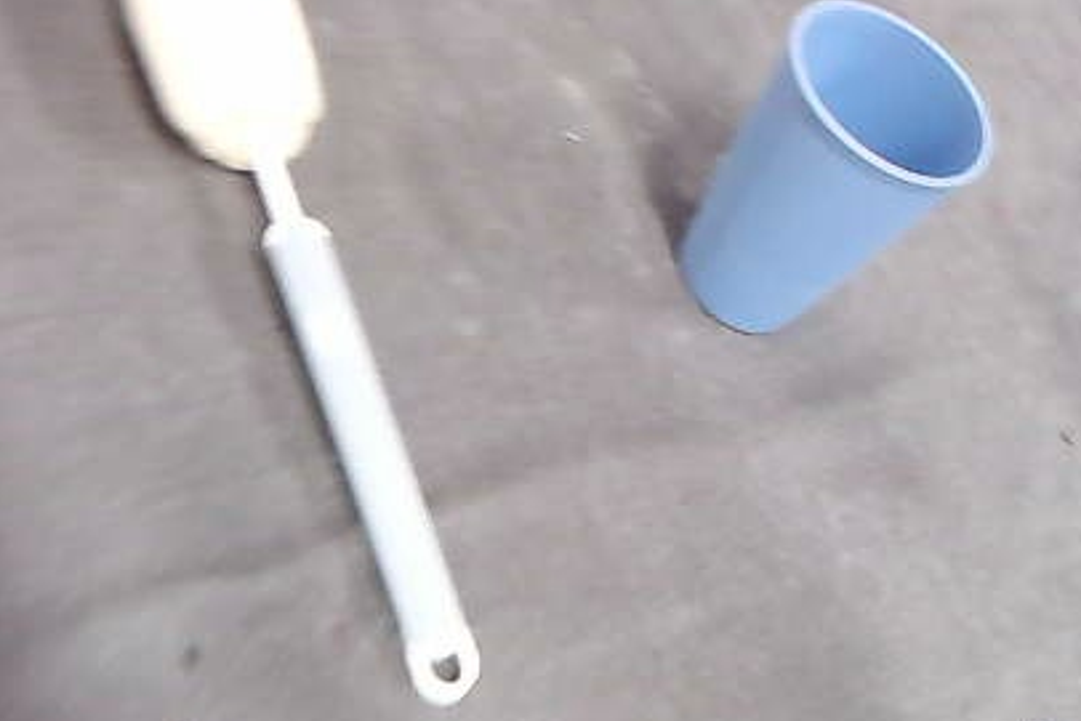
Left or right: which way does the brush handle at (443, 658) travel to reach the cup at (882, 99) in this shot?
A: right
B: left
A
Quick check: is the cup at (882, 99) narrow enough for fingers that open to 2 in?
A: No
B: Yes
A
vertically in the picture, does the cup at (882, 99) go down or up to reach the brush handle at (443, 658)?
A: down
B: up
A
